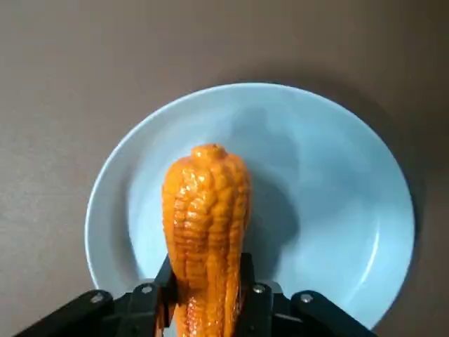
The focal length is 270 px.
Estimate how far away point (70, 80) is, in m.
0.15
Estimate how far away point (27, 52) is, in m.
0.14
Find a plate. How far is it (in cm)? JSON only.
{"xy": [331, 229], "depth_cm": 16.7}
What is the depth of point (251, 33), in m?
0.14
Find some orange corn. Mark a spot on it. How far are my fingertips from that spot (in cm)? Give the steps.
Where the fingertips would meet: pixel (210, 264), depth ≈ 15.6 cm
Orange corn: pixel (206, 189), depth ≈ 11.5 cm
Forward = object depth − fingertip depth = 11.5 − 15.6 = -4.1 cm
Right of the fingertips ≈ 0.1 cm
Down from the fingertips ≈ -4.6 cm
Distance = √(forward² + right² + down²) = √((-4.1)² + 0.1² + (-4.6)²) = 6.2 cm
